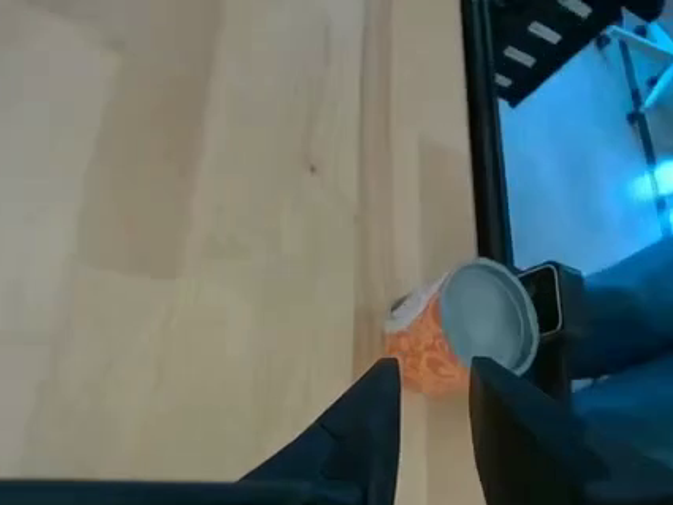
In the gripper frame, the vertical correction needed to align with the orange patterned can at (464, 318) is 47 mm down.
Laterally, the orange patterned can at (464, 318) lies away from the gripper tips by 31 mm to the right.
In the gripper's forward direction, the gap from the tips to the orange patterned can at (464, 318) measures 144 mm.
